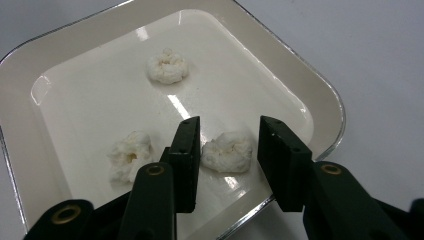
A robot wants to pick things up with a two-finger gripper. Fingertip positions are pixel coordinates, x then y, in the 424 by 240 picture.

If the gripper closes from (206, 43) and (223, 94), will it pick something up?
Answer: No

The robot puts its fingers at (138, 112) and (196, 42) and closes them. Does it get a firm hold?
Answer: Yes

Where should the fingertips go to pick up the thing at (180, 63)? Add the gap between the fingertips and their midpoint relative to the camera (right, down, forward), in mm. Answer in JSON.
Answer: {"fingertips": [[130, 81], [205, 65]], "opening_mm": 47, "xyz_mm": [-26, -29, 135]}

